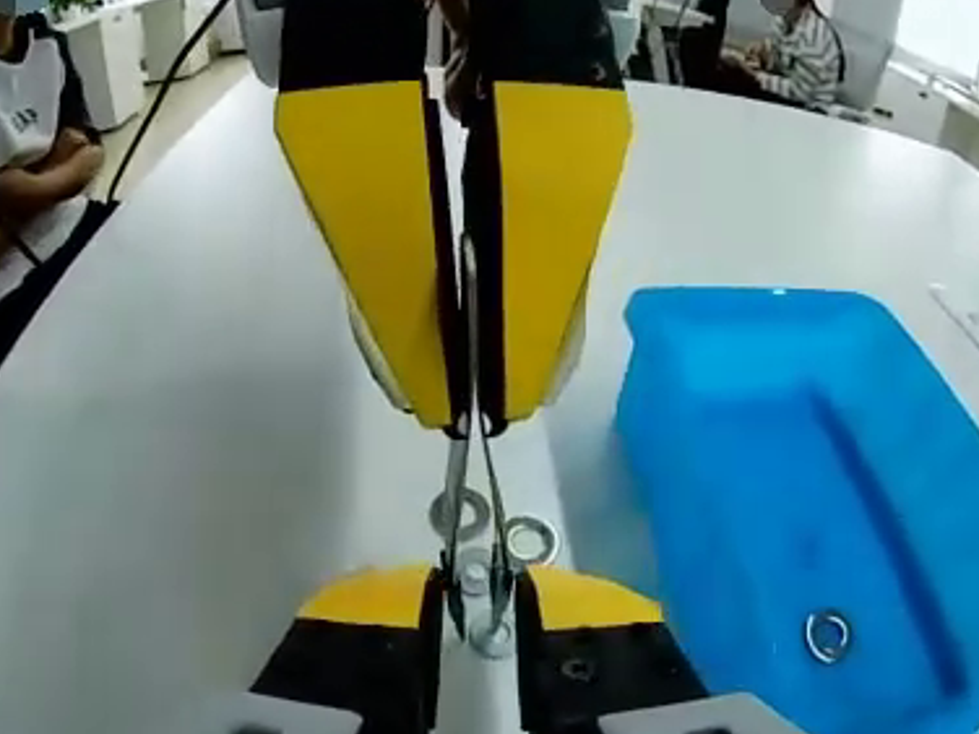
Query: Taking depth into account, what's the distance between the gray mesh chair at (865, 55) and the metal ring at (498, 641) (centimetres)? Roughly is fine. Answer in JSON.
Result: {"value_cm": 260}
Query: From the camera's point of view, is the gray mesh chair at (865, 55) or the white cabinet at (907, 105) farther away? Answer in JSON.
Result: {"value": "white cabinet"}
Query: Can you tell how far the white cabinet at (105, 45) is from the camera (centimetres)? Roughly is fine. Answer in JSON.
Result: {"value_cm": 224}
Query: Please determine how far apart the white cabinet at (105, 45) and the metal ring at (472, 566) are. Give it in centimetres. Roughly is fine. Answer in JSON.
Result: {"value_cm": 336}
